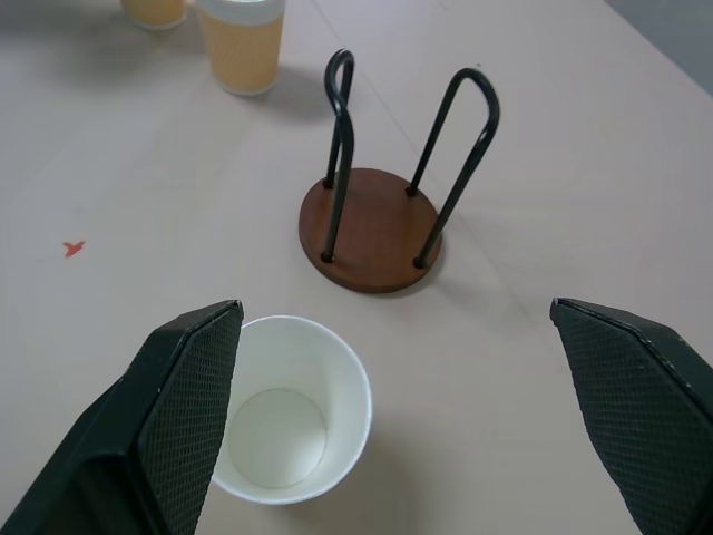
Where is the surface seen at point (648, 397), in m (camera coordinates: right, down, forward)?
(0.048, 0.021, 0.071)

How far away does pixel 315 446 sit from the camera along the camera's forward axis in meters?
0.246

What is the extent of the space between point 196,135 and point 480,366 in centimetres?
27.3

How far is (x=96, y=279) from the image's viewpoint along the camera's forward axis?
269mm

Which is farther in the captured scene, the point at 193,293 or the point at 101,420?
the point at 193,293

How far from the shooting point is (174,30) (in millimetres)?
404

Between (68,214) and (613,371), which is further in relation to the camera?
(68,214)

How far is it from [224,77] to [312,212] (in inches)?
5.65

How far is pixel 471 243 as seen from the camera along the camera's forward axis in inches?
13.47

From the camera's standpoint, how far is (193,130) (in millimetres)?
348

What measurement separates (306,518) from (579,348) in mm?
189

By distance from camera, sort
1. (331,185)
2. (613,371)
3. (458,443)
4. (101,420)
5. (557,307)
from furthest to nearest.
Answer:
(331,185)
(458,443)
(557,307)
(613,371)
(101,420)

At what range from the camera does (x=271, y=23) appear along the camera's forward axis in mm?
322

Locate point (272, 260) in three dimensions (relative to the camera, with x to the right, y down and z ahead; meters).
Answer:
(-0.055, -0.006, 0.302)

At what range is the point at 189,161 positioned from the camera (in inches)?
13.06

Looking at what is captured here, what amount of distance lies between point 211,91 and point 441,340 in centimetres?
27.9

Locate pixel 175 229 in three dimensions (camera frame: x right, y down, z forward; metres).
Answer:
(-0.120, -0.027, 0.299)

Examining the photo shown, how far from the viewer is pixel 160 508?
62mm

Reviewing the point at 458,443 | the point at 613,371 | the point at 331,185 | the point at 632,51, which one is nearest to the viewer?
the point at 613,371

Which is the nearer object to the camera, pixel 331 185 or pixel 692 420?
pixel 692 420

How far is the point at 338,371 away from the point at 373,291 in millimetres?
97

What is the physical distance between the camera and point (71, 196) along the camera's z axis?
295mm

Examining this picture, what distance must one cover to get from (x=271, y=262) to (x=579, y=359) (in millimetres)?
234
